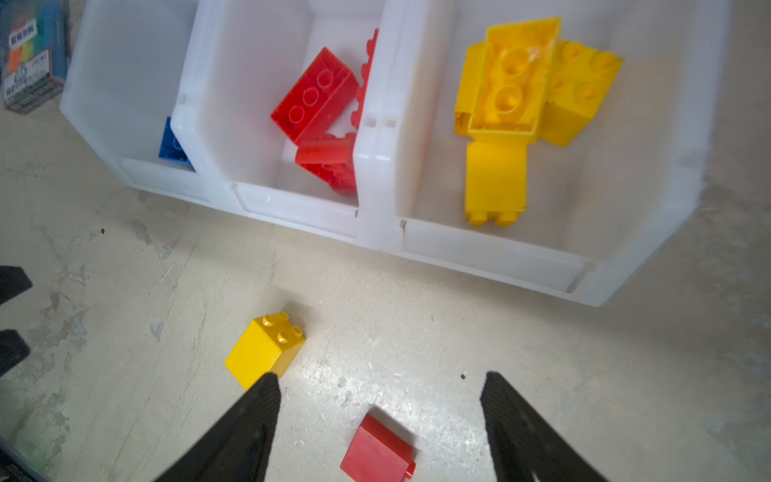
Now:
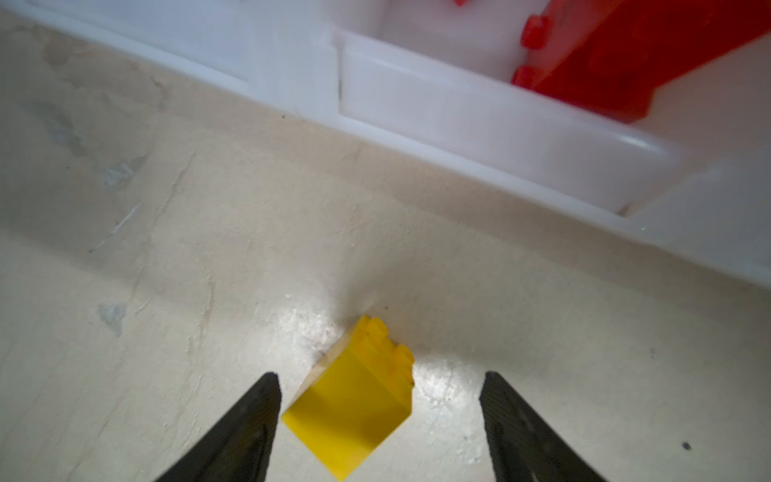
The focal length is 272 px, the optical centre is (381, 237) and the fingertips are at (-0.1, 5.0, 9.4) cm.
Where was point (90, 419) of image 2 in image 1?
[141, 396]
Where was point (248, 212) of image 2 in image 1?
[223, 262]
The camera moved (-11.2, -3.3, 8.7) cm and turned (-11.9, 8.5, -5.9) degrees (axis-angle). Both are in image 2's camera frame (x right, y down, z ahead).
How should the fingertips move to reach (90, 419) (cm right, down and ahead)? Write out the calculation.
Match in image 1: (141, 396)
Lens distortion: small
Without the rotation = (141, 396) rotated by (11.9, -8.5, 5.9) degrees = (72, 318)
Parallax in y = 318 - 419 = -101 px
Pixels from centre = 318 - 237 = 81 px
Depth = (focal length * move down - pixels from centre * move ahead) / parallax = (272 * (-3.3) - 81 * 8.7) / (-101) = (-897.6 - 704.7) / (-101) = -1602.3 / (-101) = 15.9 cm
Right of the camera ≈ -17.1 cm
Down from the camera ≈ 10.0 cm
Offset = (right, down, depth) - fingertips = (-17.1, 10.0, 15.9) - (-0.1, 5.0, 9.4) = (-17.0, 5.0, 6.5) cm
Between the fingers? no
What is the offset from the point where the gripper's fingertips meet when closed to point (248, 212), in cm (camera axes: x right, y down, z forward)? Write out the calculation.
Match in image 1: (223, 262)
Lens distortion: small
Without the rotation = (223, 262) rotated by (11.9, -8.5, 5.9) degrees = (163, 184)
Parallax in x = 163 - 248 = -85 px
Pixels from centre = 163 - 381 = -218 px
Depth = (focal length * move right - pixels from centre * move ahead) / parallax = (272 * (-11.2) - (-218) * 8.7) / (-85) = (-3046.4 - (-1896.6)) / (-85) = -1149.8 / (-85) = 13.5 cm
Right of the camera = (x - centre x) * depth / focal length = (248 - 381) * 13.5 / 272 = -6.6 cm
Down from the camera = (y - centre y) * depth / focal length = (212 - 237) * 13.5 / 272 = -1.2 cm
Offset = (right, down, depth) - fingertips = (-6.6, -1.2, 13.5) - (-0.1, 5.0, 9.4) = (-6.5, -6.2, 4.1) cm
Between the fingers? no
